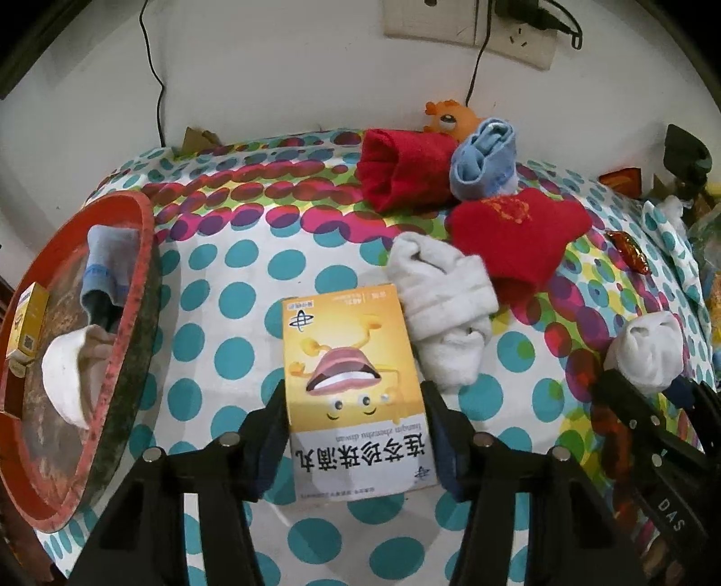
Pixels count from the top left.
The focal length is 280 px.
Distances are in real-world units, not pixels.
distance from the point at (471, 153) to the point at (219, 245) is roughly 6.9 inches
The point at (555, 435) lies at roughly 4.2 inches from the camera.
Looking through the camera, the point at (471, 153) is about 5.0 inches away.
Comparing how far the point at (145, 350) and the point at (361, 453) are from the camera, the nearer is the point at (361, 453).
